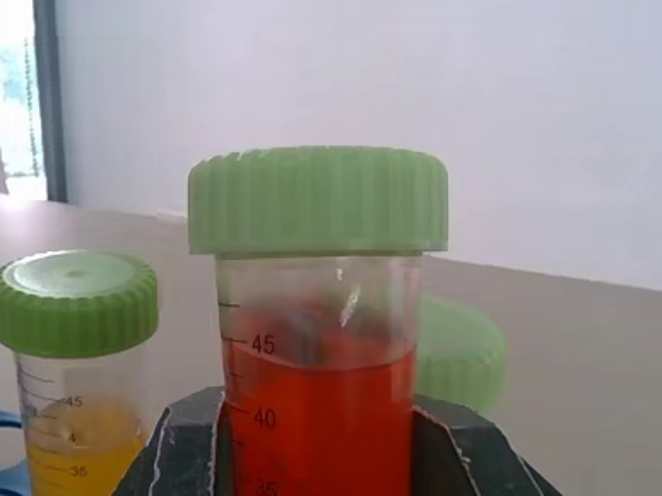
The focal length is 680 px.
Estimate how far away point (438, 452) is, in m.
0.081
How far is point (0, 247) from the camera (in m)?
0.548
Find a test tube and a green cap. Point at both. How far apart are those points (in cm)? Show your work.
Test tube: at (319, 233), depth: about 7.4 cm
Green cap: at (310, 199), depth: about 7.4 cm
Gap across the image: about 0.4 cm
Depth gap = 7.4 - 7.4 = 0.0 cm
Total distance = sqrt(gap across the image^2 + depth gap^2) = sqrt(0.4^2 + 0.0^2) = 0.4 cm
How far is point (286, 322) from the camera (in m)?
0.080
